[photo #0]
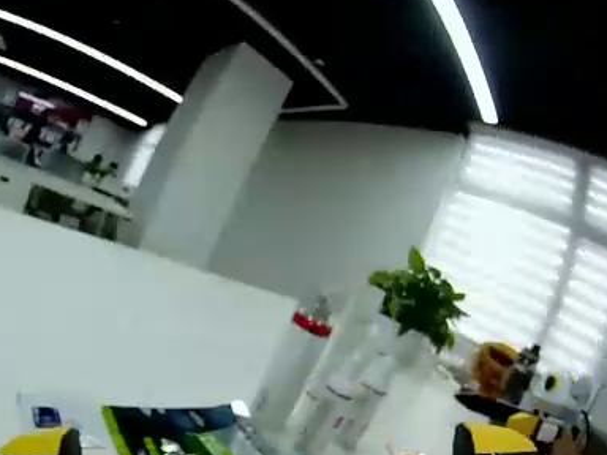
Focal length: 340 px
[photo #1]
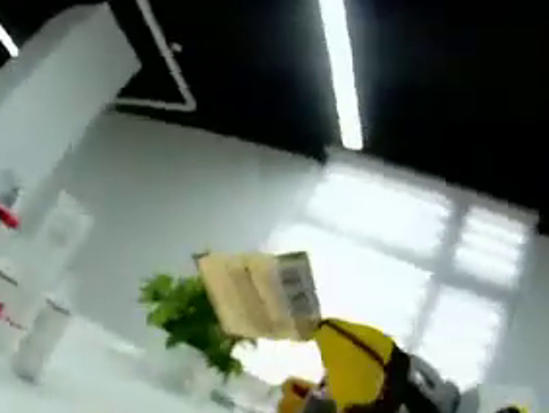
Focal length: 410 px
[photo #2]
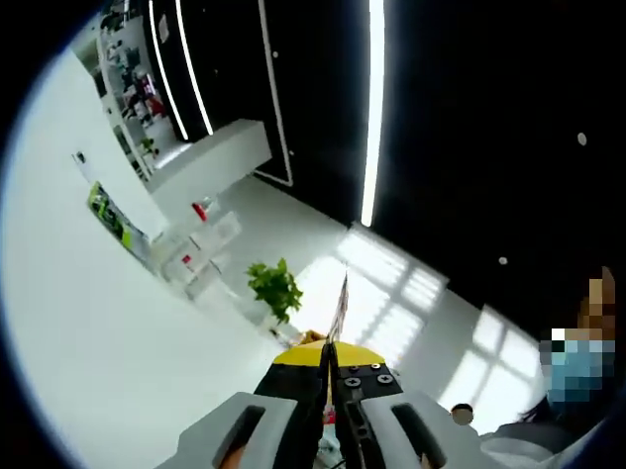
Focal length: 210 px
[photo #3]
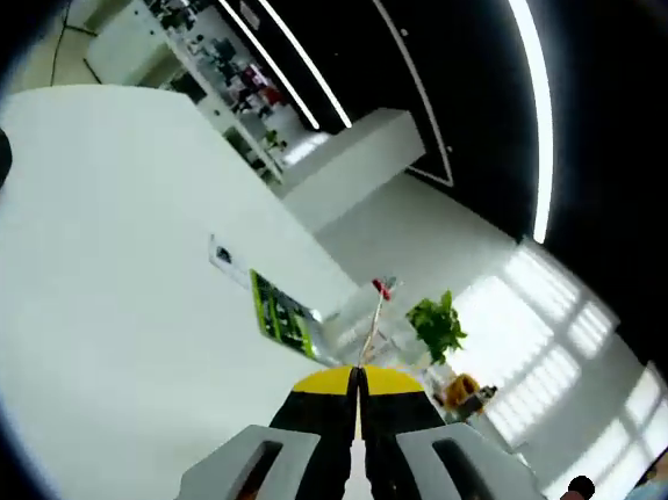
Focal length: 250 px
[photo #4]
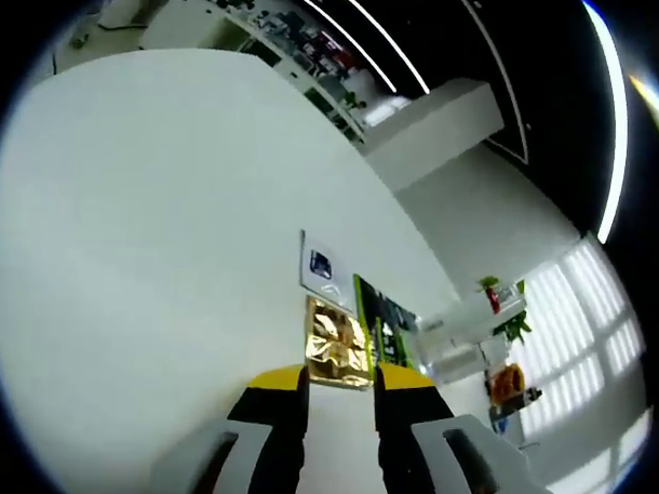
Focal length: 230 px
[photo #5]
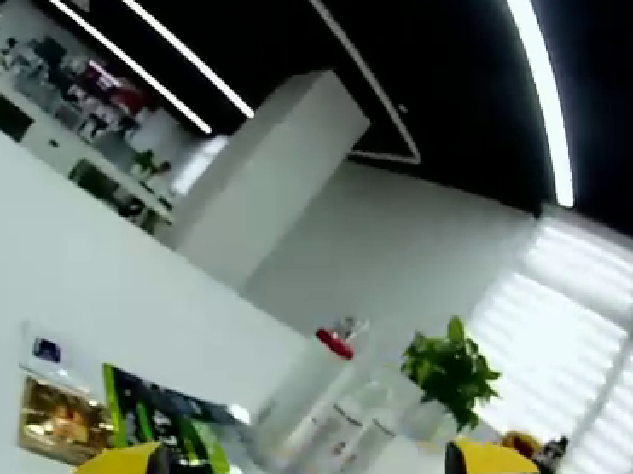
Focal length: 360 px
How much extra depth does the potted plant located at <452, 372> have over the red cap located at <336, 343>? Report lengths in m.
Around 0.62 meters.
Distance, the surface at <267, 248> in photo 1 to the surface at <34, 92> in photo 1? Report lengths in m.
Around 2.03 meters.
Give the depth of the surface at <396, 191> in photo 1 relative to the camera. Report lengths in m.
Around 2.94 meters.
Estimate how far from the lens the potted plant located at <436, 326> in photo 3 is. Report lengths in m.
Around 1.02 meters.
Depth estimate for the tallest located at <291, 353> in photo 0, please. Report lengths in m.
Around 0.32 meters.
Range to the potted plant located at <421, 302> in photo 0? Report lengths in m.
Around 1.00 meters.
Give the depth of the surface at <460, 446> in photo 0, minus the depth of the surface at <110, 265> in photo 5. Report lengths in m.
-0.39 meters.
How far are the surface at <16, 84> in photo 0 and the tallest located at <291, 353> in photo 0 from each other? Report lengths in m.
Around 5.72 meters.
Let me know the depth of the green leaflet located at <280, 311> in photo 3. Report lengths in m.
Around 0.31 meters.
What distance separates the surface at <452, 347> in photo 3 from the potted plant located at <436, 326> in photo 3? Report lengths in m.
Around 0.18 meters.
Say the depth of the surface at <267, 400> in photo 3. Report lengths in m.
Around 0.17 meters.
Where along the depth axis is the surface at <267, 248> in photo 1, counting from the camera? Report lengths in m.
Around 2.87 meters.
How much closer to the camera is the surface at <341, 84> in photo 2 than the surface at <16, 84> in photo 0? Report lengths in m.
1.42 meters.
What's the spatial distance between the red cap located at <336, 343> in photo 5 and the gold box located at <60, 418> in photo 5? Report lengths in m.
Around 0.25 meters.
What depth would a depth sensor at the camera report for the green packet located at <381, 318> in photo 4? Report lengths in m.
Around 0.23 meters.
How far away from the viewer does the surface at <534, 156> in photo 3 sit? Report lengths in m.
Around 1.67 meters.
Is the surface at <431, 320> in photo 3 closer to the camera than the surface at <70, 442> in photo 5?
No.
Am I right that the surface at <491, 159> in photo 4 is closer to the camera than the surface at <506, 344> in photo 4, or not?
No.
